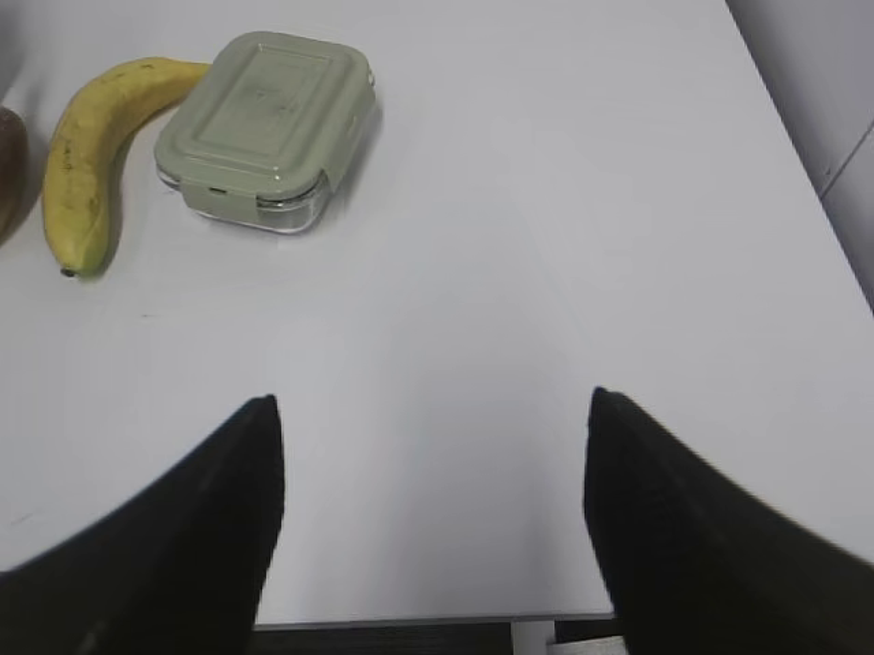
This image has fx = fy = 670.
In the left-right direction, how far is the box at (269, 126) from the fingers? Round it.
9 cm to the left
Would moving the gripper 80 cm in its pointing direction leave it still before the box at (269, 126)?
No
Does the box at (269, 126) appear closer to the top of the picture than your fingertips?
Yes
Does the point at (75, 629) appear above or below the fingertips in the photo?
Below
